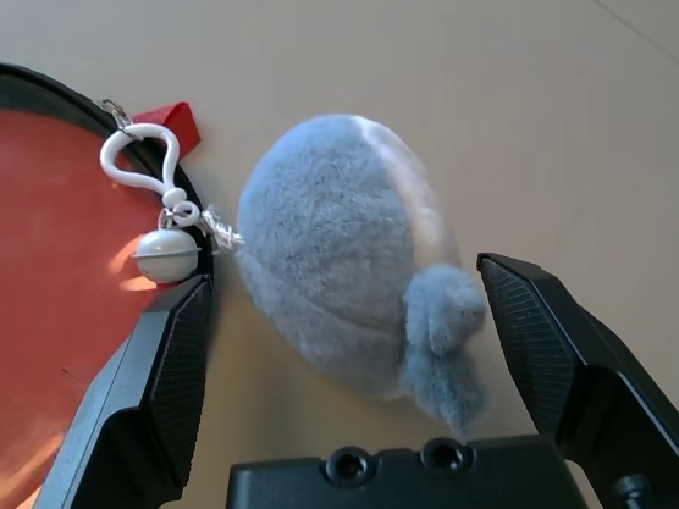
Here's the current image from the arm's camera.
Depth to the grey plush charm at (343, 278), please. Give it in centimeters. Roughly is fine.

13 cm

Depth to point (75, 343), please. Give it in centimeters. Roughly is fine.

17 cm

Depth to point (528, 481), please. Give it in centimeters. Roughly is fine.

6 cm

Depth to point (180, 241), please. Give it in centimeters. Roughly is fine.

17 cm

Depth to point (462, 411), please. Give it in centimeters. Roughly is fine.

12 cm

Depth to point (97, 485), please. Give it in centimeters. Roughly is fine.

7 cm

